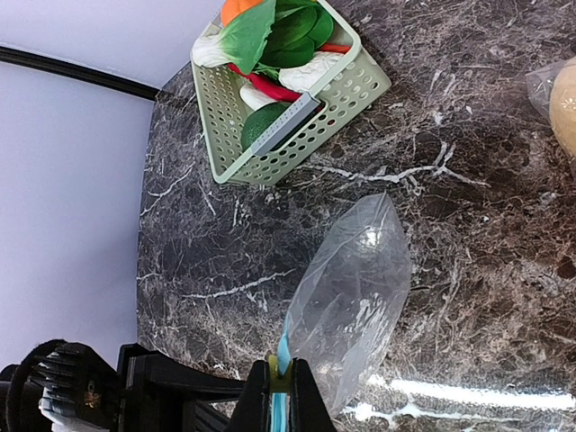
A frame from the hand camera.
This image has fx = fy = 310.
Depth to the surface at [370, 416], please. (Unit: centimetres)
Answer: 25.2 cm or so.
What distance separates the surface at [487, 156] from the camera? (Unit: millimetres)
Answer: Looks like 210 mm.
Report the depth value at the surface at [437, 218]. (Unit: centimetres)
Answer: It's roughly 23.8 cm from the lens.
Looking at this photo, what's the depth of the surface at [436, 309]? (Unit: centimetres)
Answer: About 22.9 cm.
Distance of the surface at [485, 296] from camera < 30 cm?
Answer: yes
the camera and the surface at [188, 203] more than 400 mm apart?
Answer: yes
